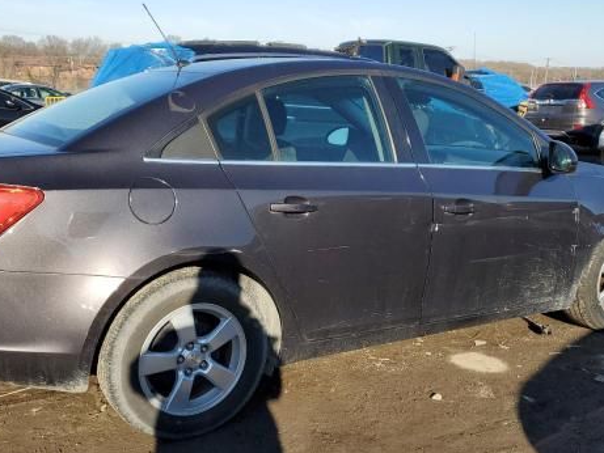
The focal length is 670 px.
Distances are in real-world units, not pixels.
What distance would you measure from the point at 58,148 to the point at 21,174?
0.84 ft

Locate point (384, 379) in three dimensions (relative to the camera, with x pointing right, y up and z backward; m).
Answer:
(0.46, -0.85, -3.70)

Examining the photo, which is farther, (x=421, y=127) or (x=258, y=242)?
(x=421, y=127)

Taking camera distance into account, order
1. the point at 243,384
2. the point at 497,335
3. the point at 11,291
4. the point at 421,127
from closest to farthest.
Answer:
the point at 11,291
the point at 243,384
the point at 421,127
the point at 497,335

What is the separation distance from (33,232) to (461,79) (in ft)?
39.2

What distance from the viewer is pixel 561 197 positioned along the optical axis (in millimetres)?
4005

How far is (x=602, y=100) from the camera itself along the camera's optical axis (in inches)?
581

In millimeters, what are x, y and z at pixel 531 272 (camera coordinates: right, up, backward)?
(1332, -272, -3919)

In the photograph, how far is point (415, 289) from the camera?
11.4 feet

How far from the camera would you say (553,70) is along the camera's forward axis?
6704 cm

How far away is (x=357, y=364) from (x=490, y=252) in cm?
99

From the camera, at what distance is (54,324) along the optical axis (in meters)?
2.60

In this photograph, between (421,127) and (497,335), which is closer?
(421,127)

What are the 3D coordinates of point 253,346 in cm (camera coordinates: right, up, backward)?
(-22, -55, -304)

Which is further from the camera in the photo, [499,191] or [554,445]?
[499,191]

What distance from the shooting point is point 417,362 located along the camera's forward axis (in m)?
3.95

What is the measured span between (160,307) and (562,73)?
64.5 meters

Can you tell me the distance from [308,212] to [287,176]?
0.64 ft

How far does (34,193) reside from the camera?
2.56 metres

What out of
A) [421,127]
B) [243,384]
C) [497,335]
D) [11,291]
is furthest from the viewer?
[497,335]

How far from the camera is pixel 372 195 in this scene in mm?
3252

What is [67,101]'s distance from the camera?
144 inches

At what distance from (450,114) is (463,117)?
0.09 meters
